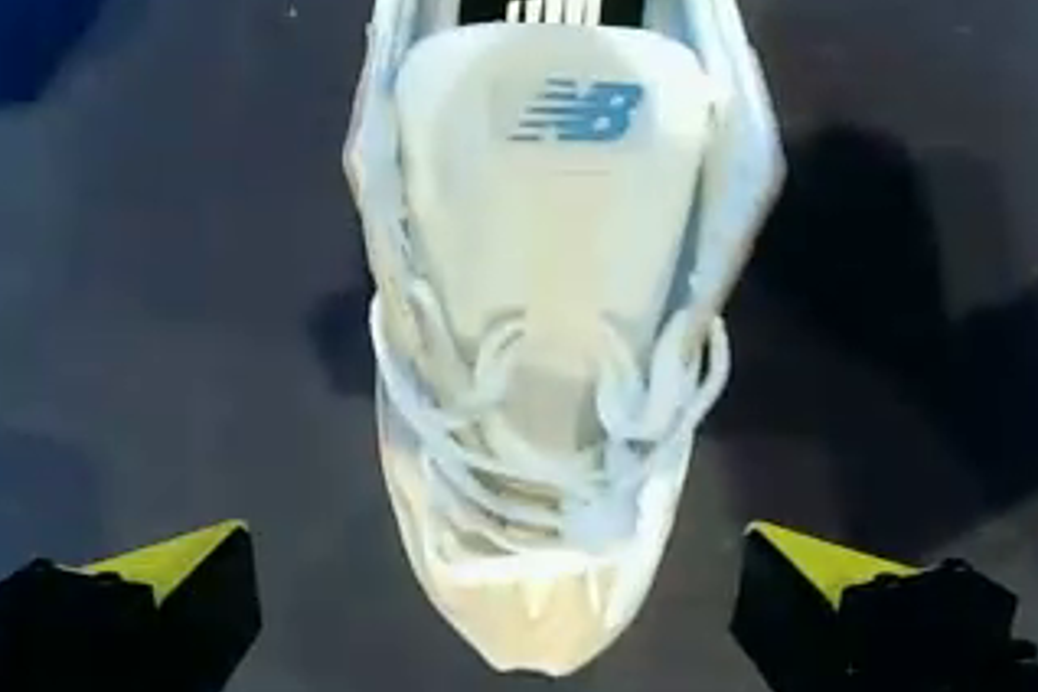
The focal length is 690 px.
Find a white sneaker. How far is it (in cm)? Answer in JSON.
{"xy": [559, 141], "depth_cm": 14.3}
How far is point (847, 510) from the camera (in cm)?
24.4
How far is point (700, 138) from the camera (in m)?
0.143
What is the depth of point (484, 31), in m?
0.139
